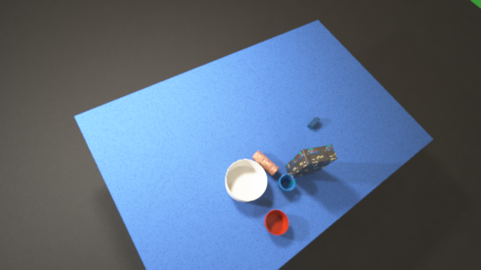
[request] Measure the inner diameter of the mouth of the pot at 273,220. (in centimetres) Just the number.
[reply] 10.1
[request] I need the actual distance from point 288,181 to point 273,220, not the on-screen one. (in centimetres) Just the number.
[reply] 20.0
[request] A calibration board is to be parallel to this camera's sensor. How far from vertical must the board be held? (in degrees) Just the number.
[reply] 63
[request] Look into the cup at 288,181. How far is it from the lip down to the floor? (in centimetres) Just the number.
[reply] 6.1
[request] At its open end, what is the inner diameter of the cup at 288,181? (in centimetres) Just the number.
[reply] 7.1
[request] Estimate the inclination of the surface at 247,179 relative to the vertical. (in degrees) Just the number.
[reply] 90
